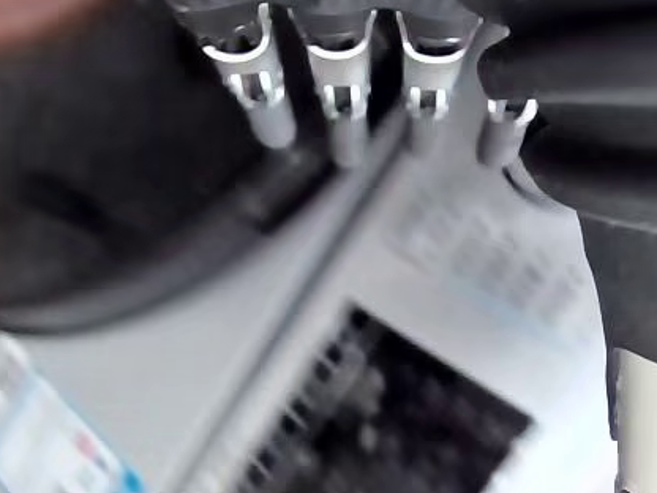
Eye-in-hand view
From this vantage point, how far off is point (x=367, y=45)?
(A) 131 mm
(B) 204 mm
(A) 131 mm
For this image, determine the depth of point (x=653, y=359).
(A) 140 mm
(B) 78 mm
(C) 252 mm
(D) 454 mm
(B) 78 mm
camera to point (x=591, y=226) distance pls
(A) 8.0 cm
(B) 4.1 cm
(A) 8.0 cm
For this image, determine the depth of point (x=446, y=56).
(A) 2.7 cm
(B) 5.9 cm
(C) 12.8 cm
(C) 12.8 cm
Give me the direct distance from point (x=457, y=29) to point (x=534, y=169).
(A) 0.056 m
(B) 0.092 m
(A) 0.056 m
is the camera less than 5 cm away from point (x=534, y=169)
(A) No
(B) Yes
(A) No
